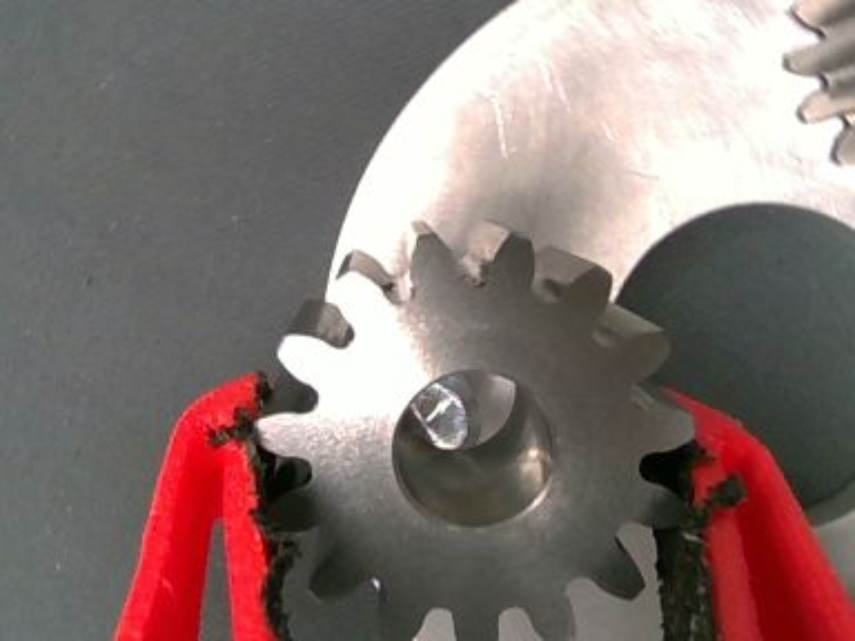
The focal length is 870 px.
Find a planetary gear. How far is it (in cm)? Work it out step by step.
Position in the image: (522, 457)
Endpoints: (423, 624), (533, 248)
Span in the image = sqrt((533 - 423)**2 + (624 - 248)**2) = 392 px
Real span ~ 3.7 cm
Distance from the camera = focal length * real span / span in the image = 870 * 3.7 / 392 = 8.2 cm
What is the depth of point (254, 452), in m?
0.08
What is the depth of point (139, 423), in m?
0.14
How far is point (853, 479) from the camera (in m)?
0.14
